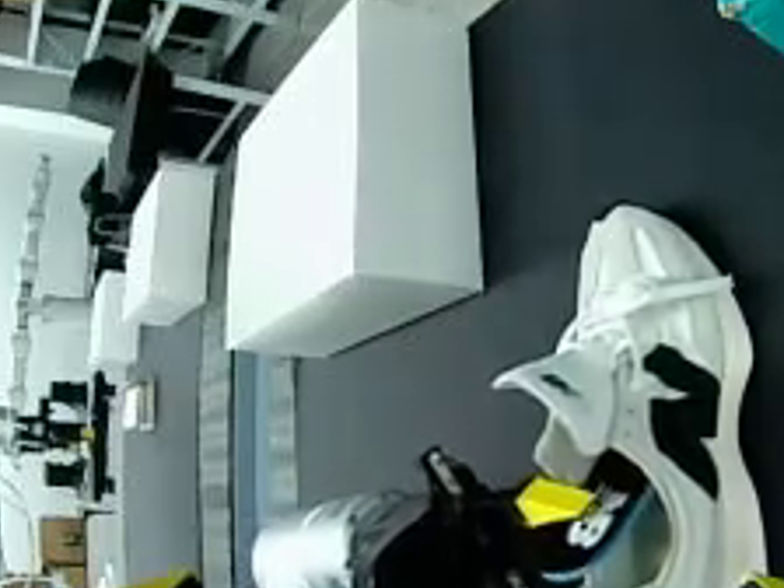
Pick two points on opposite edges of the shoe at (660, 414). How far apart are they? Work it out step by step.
Actual span ≈ 14.3 cm
Edges: (536, 459), (747, 384)
Span in the image = √((747 - 536)² + (459 - 384)²) = 224 px
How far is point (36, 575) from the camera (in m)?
3.552
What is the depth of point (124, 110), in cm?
364.1
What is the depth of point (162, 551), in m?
1.812
